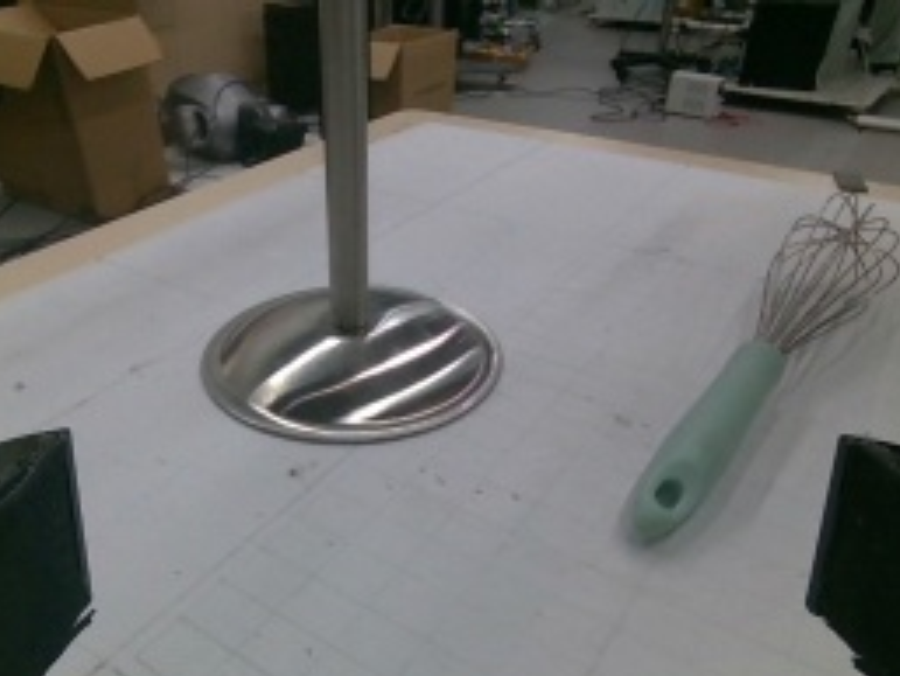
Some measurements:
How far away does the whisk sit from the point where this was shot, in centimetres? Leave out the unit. 46.5
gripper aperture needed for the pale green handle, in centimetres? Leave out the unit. 2.3
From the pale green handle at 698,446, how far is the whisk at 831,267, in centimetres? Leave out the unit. 26.5
